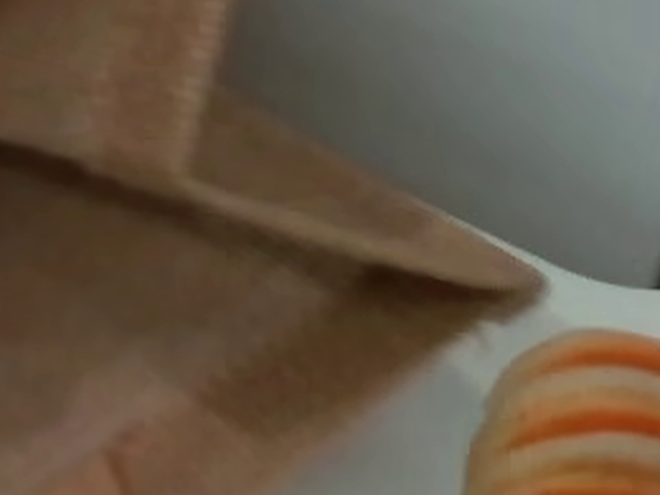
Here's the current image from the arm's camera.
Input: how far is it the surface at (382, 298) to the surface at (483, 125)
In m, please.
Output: about 0.062 metres
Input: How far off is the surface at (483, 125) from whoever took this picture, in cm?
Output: about 40.8 centimetres
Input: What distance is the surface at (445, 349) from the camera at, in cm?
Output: about 36.6 centimetres
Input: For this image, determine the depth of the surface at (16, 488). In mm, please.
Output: about 329 millimetres
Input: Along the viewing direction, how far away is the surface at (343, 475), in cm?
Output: about 34.2 centimetres
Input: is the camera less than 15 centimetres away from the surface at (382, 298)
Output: no
